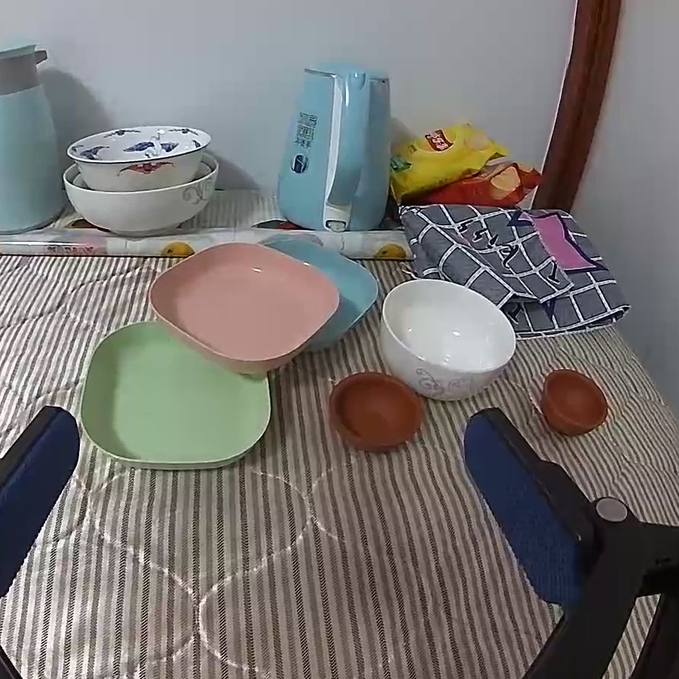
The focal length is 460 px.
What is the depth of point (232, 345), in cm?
36.8
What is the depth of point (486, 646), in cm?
19.8
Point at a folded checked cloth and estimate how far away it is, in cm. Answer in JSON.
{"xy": [515, 257], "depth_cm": 49.1}
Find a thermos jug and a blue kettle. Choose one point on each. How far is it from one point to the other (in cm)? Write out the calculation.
Thermos jug: at (10, 140), depth ≈ 47.4 cm
Blue kettle: at (341, 148), depth ≈ 45.5 cm
Offset in the image plane ≈ 38.6 cm
Depth offset = 47.4 - 45.5 = 1.9 cm
Straight-line distance = sqrt(offset in the image plane^2 + depth offset^2) = sqrt(38.6^2 + 1.9^2) = 38.6 cm
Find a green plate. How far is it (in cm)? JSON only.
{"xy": [175, 400], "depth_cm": 35.3}
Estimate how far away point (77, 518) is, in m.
0.261
